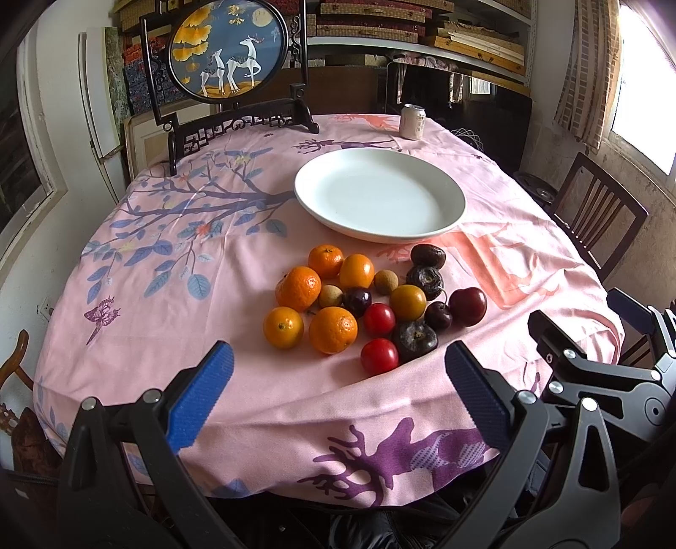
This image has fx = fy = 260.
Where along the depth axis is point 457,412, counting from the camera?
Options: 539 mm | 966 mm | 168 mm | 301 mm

168 mm

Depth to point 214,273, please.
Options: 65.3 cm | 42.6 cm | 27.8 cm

27.8 cm

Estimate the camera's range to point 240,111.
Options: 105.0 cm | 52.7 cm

52.7 cm

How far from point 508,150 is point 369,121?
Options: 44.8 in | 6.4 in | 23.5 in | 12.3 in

44.8 in

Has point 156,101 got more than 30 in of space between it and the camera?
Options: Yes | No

No

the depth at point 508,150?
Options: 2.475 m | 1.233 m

1.233 m

